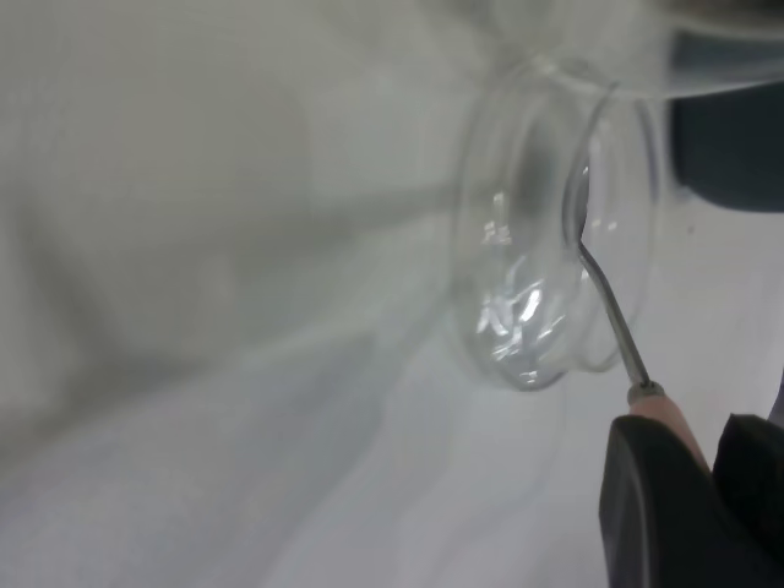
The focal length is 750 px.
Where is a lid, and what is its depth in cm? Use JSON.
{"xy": [539, 232], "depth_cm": 21.8}
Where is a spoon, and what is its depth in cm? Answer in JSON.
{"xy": [606, 300], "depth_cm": 27.8}
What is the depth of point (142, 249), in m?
0.11
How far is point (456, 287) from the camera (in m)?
0.18
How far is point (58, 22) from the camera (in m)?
0.09
